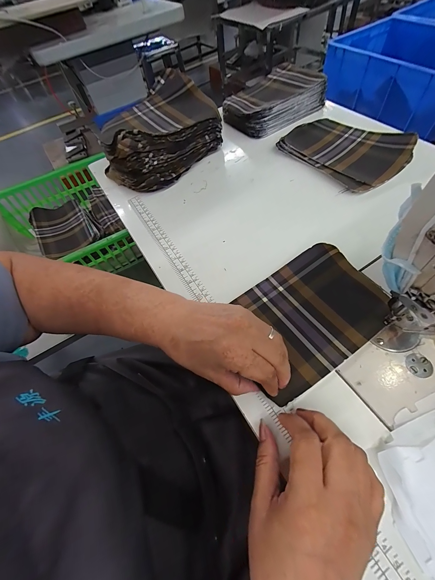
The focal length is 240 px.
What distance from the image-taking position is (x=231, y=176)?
0.45 meters

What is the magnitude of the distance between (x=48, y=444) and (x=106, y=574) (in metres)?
0.09

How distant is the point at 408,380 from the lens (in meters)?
0.25

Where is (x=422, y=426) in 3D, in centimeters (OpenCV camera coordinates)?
(18.8, 12.5, 22.2)

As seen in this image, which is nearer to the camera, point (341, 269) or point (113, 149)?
point (341, 269)

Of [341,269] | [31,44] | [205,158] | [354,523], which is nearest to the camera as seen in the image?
[354,523]

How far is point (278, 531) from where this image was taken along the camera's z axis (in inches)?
6.34

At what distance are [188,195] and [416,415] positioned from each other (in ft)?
1.41

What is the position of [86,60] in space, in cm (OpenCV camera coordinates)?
(-63.8, -112.3, 118.8)

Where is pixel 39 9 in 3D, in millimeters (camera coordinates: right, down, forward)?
(-763, -1203, 1041)

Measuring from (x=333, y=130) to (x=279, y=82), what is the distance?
189 mm

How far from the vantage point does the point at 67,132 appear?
78.89 inches

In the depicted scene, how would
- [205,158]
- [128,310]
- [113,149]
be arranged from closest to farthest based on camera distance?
[128,310] < [113,149] < [205,158]

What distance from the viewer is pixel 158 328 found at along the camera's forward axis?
0.23m

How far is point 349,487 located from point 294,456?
3.8 cm

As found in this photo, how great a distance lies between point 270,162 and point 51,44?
132.6cm

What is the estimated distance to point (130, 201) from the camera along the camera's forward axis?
1.474ft

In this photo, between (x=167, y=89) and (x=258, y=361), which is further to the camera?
(x=167, y=89)

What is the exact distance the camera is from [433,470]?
7.96 inches

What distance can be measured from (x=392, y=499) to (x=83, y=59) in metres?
1.84

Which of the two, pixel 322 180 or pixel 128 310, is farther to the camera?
pixel 322 180

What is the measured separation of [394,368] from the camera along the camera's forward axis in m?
0.26

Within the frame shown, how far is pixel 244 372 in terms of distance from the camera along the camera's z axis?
20.5 cm
